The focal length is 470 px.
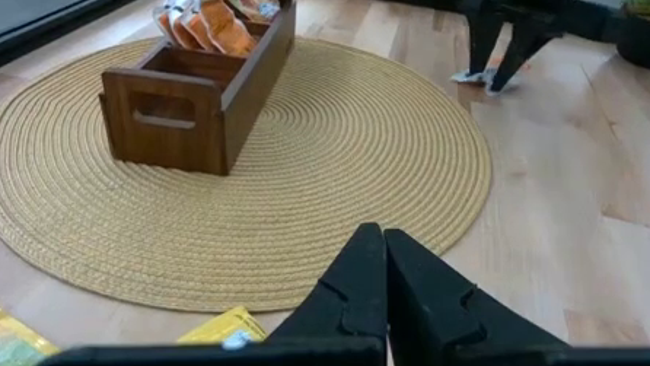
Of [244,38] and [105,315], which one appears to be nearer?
[105,315]

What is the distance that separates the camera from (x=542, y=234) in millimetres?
305

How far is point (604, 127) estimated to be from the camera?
425 mm

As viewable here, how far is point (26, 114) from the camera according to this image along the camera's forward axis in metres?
0.356

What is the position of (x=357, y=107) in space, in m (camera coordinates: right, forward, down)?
(0.029, 0.406, -0.066)

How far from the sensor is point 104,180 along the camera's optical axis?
1.001ft

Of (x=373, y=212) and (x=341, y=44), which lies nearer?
(x=373, y=212)

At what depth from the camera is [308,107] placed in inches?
15.68

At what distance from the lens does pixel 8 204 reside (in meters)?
0.283

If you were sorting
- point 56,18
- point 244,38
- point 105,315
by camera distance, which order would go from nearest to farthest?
point 105,315 < point 244,38 < point 56,18

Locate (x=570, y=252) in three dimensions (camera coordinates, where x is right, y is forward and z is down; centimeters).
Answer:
(15.6, 29.3, 4.4)

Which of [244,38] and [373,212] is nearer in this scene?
[373,212]

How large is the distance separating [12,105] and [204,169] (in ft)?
0.564

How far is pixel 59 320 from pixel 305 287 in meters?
0.118

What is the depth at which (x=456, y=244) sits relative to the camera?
0.954 feet

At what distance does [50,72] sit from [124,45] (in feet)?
0.250

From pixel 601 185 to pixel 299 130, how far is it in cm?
23.6

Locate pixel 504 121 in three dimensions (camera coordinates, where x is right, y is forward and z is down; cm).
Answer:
(16.2, 41.4, -5.5)

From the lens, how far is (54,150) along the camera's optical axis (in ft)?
1.066

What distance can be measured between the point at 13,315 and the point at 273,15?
306 millimetres

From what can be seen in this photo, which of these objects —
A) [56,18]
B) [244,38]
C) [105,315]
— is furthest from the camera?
[56,18]

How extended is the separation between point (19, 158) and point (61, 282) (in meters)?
0.116

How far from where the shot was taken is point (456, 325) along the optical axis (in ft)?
0.207
